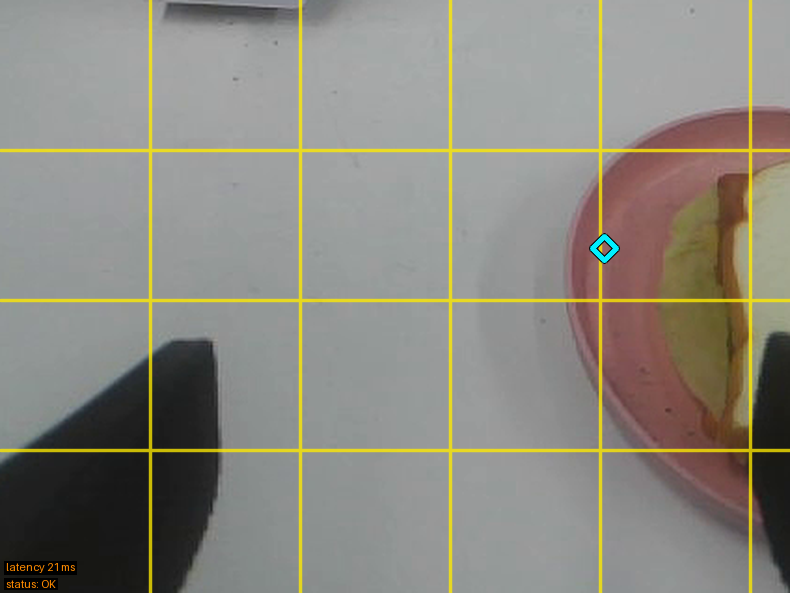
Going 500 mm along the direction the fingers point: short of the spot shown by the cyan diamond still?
Nope.
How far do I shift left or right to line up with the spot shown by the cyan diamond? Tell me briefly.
Roughly 58 mm to the right for the spot shown by the cyan diamond.
